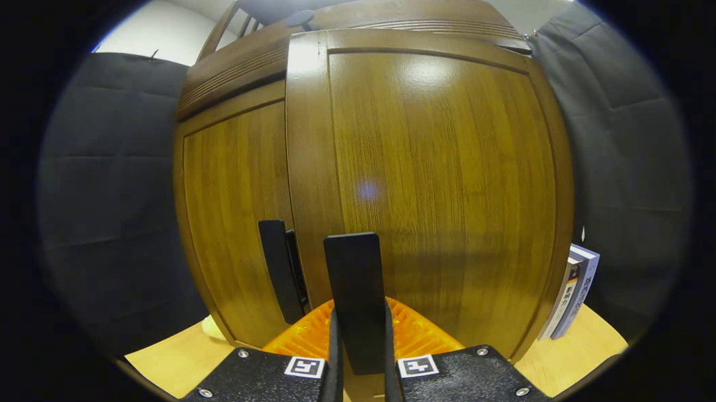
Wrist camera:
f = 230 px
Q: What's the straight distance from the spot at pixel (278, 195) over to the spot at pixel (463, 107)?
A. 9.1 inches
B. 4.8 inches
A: A.
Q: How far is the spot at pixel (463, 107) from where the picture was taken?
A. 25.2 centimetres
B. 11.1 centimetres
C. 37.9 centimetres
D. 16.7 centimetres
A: D.
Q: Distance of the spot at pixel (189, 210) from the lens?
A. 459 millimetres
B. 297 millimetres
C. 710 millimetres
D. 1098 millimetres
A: B.
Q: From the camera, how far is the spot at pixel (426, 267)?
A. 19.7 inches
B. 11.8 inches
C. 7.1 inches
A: C.
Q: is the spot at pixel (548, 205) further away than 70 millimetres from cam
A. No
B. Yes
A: B.
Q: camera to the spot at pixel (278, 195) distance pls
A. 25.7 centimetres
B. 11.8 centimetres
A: A.
